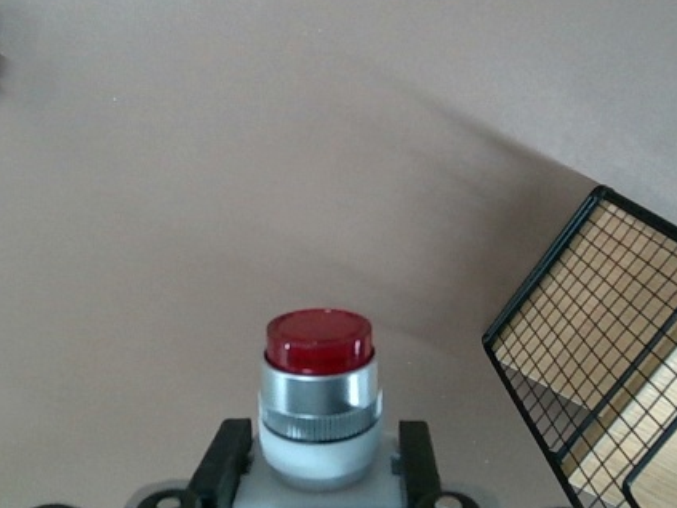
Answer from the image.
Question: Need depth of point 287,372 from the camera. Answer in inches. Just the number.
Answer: 5.2

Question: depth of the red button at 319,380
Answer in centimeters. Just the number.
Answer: 12.9

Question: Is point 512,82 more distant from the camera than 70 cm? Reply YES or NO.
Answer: NO.

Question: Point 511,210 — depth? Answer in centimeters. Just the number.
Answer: 47.2

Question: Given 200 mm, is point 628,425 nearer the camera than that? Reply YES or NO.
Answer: NO.

